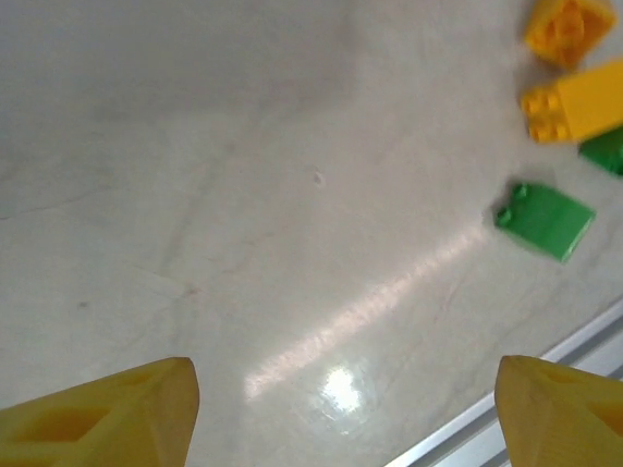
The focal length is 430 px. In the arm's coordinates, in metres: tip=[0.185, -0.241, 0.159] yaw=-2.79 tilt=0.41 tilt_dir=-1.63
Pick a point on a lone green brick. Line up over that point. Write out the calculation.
Lone green brick: at (545, 219)
Going straight down, the gripper lands at: (298, 264)
Offset right in the picture ≈ 0.128 m
Offset up in the picture ≈ 0.024 m
Picture right, in the arm's axes = (cos(yaw), sin(yaw)) = (cos(-2.79), sin(-2.79)) = (-0.939, -0.344)
Picture up, in the arm's axes = (-sin(yaw), cos(yaw)) = (0.344, -0.939)
Move = offset right * picture right + offset up * picture up = 0.128 * (-0.939, -0.344) + 0.024 * (0.344, -0.939) = (-0.112, -0.067) m
Goal = tip + move = (0.185, -0.241) + (-0.112, -0.067) = (0.073, -0.308) m
Length of the move = sqrt((-0.112)^2 + (-0.067)^2) = 0.131 m
Already lined up (within 0.02 m)? 0.131 >= 0.02, so no
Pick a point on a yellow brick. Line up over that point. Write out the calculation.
Yellow brick: at (577, 100)
Going straight down, the gripper lands at: (298, 264)
Offset right in the picture ≈ 0.135 m
Offset up in the picture ≈ 0.084 m
Picture right, in the arm's axes = (cos(yaw), sin(yaw)) = (cos(-2.79), sin(-2.79)) = (-0.939, -0.344)
Picture up, in the arm's axes = (-sin(yaw), cos(yaw)) = (0.344, -0.939)
Move = offset right * picture right + offset up * picture up = 0.135 * (-0.939, -0.344) + 0.084 * (0.344, -0.939) = (-0.098, -0.125) m
Goal = tip + move = (0.185, -0.241) + (-0.098, -0.125) = (0.087, -0.366) m
Length of the move = sqrt((-0.098)^2 + (-0.125)^2) = 0.159 m
Already lined up (within 0.02 m)? 0.159 >= 0.02, so no
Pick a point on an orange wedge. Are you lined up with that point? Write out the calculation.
Orange wedge: at (566, 17)
Going straight down, the gripper lands at: (298, 264)
Offset right in the picture ≈ 0.135 m
Offset up in the picture ≈ 0.126 m
Picture right, in the arm's axes = (cos(yaw), sin(yaw)) = (cos(-2.79), sin(-2.79)) = (-0.939, -0.344)
Picture up, in the arm's axes = (-sin(yaw), cos(yaw)) = (0.344, -0.939)
Move = offset right * picture right + offset up * picture up = 0.135 * (-0.939, -0.344) + 0.126 * (0.344, -0.939) = (-0.083, -0.165) m
Goal = tip + move = (0.185, -0.241) + (-0.083, -0.165) = (0.102, -0.406) m
Length of the move = sqrt((-0.083)^2 + (-0.165)^2) = 0.185 m
Lined up (within 0.02 m)? 0.185 >= 0.02, so no
